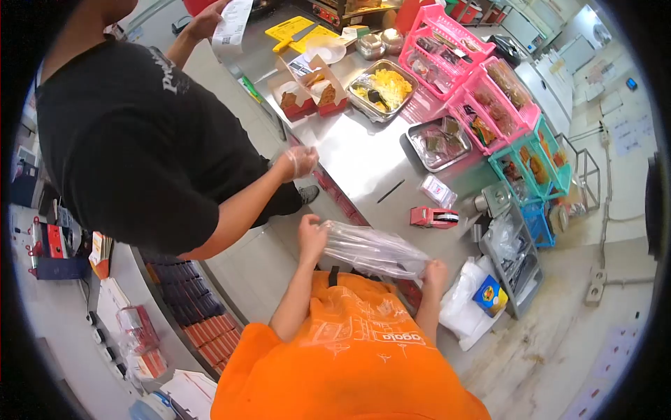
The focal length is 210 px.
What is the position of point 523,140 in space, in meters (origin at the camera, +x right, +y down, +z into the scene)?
(0.770, -0.278, 0.603)

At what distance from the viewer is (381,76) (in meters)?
0.783

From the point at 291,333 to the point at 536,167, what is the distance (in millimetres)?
1120

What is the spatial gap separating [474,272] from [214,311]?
145.1 centimetres

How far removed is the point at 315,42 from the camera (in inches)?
29.68

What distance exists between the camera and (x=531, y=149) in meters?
0.616

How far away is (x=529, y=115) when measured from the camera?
1.731ft

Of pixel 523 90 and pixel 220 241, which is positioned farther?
pixel 523 90

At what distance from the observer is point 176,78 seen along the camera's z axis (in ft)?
0.645

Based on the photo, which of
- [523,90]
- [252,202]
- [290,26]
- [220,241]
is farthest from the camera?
[290,26]

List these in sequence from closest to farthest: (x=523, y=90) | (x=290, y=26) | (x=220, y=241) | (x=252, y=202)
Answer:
1. (x=220, y=241)
2. (x=252, y=202)
3. (x=523, y=90)
4. (x=290, y=26)

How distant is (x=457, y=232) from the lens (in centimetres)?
75.0

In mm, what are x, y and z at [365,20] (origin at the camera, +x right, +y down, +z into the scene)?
(139, -942, 766)

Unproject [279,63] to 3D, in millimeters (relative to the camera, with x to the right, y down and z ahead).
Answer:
(-252, -617, 738)

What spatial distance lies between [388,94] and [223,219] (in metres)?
0.744

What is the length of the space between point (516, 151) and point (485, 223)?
0.335 metres

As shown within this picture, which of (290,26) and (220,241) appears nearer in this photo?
(220,241)

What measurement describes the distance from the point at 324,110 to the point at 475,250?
2.675 ft

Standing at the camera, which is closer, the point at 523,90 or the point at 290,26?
the point at 523,90

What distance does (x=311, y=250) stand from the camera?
476 millimetres

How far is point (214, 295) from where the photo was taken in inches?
46.59

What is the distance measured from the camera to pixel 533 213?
2.593 feet

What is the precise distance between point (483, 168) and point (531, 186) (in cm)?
26.6
